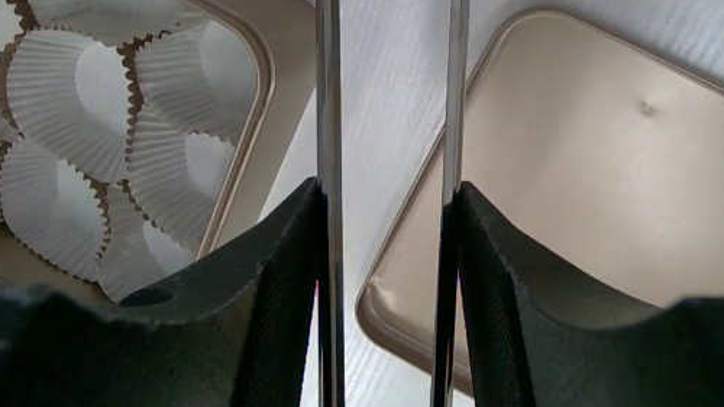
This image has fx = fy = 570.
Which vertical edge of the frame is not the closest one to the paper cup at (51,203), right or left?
Right
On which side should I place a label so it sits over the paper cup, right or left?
Left
